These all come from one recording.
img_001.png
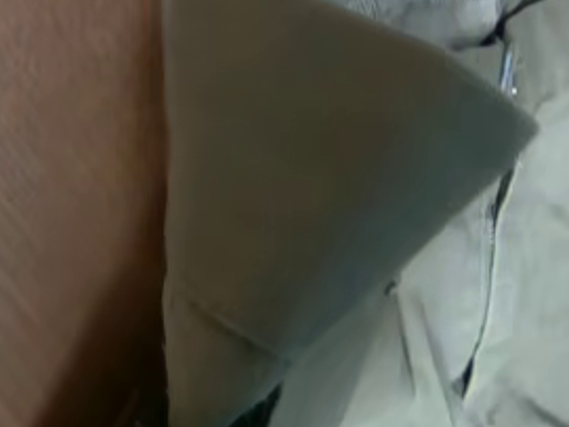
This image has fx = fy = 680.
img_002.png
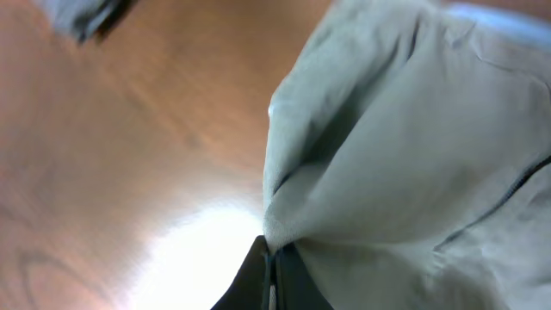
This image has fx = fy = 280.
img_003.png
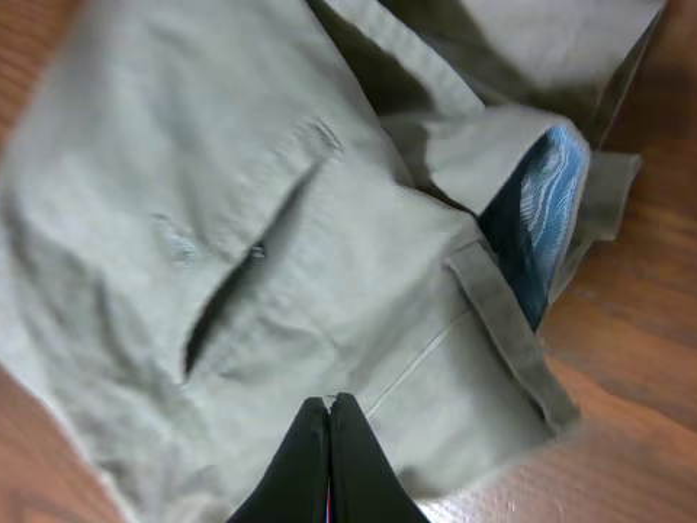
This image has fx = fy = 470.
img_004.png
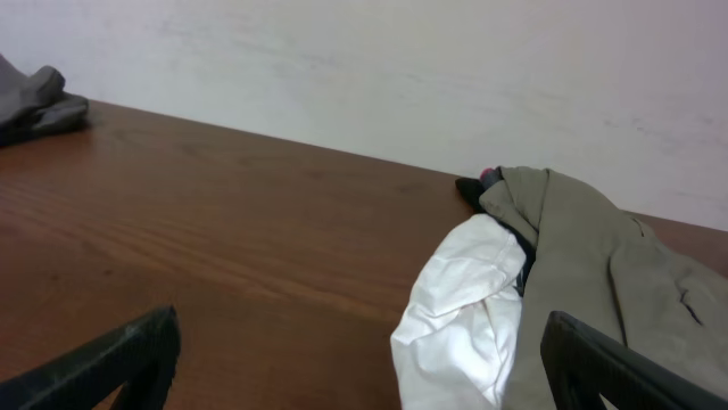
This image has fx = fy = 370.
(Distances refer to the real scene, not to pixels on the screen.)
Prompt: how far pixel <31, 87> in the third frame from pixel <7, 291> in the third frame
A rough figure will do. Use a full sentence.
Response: Taking depth into account, pixel <31, 87> in the third frame and pixel <7, 291> in the third frame are 13 centimetres apart.

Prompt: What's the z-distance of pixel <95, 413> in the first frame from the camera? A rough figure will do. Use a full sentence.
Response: The camera is separated from pixel <95, 413> in the first frame by 25 centimetres.

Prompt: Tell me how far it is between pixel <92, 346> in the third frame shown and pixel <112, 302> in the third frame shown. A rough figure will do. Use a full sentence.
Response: The direct distance between pixel <92, 346> in the third frame shown and pixel <112, 302> in the third frame shown works out to 3 centimetres.

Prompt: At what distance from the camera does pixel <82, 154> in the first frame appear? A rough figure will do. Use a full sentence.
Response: The depth of pixel <82, 154> in the first frame is 22 centimetres.

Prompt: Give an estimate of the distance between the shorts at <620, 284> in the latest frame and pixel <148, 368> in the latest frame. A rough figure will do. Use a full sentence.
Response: The shorts at <620, 284> in the latest frame and pixel <148, 368> in the latest frame sit about 38 centimetres from each other.

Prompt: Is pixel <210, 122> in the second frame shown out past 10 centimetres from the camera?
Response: Yes.

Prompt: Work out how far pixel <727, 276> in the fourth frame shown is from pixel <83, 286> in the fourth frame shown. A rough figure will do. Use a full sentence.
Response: The 3D distance between pixel <727, 276> in the fourth frame shown and pixel <83, 286> in the fourth frame shown comes to 71 centimetres.

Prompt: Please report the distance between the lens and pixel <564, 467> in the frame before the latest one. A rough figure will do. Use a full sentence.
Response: The photo places pixel <564, 467> in the frame before the latest one at a depth of 18 centimetres.

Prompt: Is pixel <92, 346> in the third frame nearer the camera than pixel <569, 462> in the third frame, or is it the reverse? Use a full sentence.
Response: Between pixel <92, 346> in the third frame and pixel <569, 462> in the third frame, the lens is nearest to pixel <569, 462> in the third frame.

